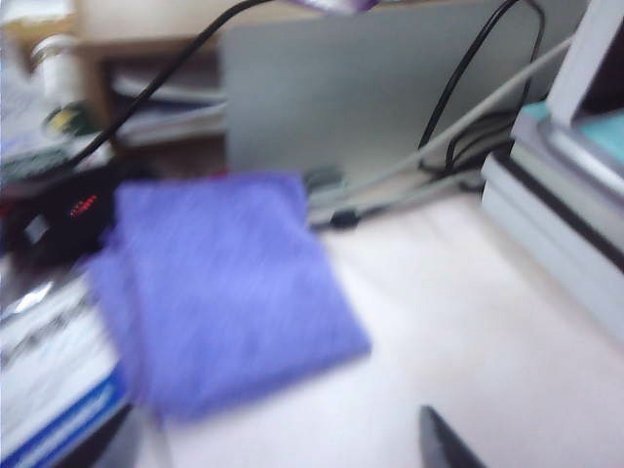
What is the depth value of the surface at (474, 242)?
40.1 cm
whether the surface at (529, 384) is farther from the viewer than the surface at (142, 115)
no
From where the camera is, is the surface at (37, 129) the more distant one compared to the surface at (262, 377)?
yes
Let me know the depth of the surface at (314, 24).
30.6 cm
